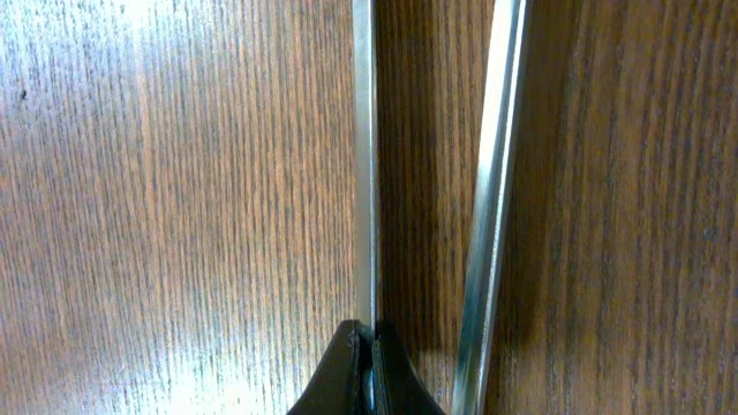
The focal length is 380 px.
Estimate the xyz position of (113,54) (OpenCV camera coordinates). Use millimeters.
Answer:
(-73, -44, 105)

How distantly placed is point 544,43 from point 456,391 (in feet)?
0.279

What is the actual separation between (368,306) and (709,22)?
10.1cm

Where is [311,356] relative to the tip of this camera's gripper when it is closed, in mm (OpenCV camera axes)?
(-16, 8, 9)

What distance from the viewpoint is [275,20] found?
97mm

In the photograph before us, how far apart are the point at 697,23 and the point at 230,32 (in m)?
0.111

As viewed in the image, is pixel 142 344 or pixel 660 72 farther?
pixel 142 344

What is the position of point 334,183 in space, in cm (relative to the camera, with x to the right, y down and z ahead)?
(-1.0, -0.6, 9.8)

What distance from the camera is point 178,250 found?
10.8 cm

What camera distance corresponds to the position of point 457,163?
0.291 feet

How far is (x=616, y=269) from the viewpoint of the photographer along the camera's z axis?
0.285 feet

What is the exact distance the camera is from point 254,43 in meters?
0.098

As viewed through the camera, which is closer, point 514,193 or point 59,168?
point 514,193

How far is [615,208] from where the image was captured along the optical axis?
0.084 m

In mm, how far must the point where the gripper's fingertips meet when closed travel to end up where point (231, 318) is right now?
41

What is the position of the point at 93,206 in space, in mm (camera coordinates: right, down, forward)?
(-83, 0, 111)

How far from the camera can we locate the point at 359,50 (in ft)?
0.294

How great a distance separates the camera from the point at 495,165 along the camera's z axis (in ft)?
0.282

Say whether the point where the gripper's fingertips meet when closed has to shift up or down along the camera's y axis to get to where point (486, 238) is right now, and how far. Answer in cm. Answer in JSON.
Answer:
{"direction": "up", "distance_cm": 2.7}

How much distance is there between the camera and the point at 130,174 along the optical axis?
0.355 ft

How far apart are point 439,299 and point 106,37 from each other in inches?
4.61

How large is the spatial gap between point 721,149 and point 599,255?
36 mm

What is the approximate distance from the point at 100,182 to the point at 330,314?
7.8cm

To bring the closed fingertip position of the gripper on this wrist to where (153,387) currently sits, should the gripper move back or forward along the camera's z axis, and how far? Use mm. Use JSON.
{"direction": "forward", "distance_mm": 18}
